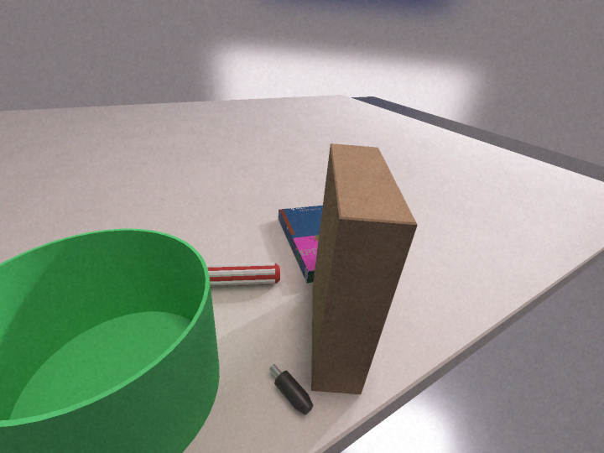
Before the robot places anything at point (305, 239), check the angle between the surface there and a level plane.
Around 0°

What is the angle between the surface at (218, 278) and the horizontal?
Around 66°

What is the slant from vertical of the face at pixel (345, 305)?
Around 0°

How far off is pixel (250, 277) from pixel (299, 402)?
Around 0.119 metres

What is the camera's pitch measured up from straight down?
Around 57°

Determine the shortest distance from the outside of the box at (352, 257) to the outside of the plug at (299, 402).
Around 0.006 metres

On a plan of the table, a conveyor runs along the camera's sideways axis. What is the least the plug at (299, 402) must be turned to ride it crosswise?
Around 45°

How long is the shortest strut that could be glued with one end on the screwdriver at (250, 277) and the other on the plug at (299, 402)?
Around 0.082 metres

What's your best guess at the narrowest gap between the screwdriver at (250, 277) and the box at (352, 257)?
Around 0.032 metres

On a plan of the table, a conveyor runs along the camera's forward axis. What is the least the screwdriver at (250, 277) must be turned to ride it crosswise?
Around 7°

